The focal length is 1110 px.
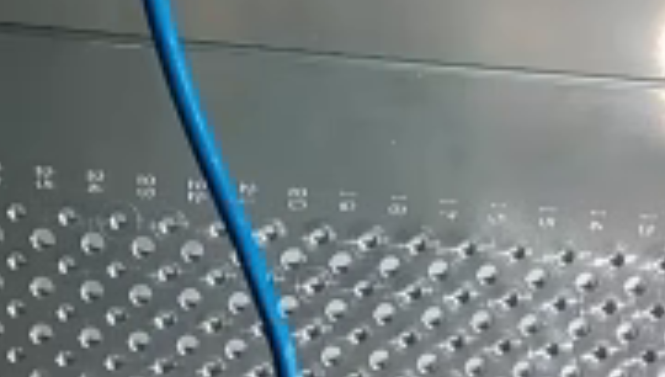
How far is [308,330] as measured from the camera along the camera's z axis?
454 millimetres

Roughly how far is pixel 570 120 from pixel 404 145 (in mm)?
65

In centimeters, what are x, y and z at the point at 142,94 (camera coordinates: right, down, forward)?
(-7.3, -3.6, 43.1)

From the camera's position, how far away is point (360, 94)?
433 millimetres

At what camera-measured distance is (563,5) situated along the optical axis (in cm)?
42.9

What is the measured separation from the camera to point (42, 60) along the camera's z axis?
1.401 feet

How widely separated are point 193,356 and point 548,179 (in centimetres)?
16.0

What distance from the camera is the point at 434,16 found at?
0.429 m

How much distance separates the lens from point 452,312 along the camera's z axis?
17.77 inches

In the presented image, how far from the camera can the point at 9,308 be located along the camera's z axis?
446mm

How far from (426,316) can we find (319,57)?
11.3cm

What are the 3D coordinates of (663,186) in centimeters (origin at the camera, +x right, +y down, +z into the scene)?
(13.0, 0.0, 44.4)

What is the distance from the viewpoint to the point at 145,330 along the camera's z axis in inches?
17.69

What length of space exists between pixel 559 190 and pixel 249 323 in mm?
135

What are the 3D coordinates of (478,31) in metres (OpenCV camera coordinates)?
(0.055, -0.058, 0.430)

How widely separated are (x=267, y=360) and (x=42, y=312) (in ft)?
0.307

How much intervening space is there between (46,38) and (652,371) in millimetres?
276

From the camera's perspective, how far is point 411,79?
1.419 ft
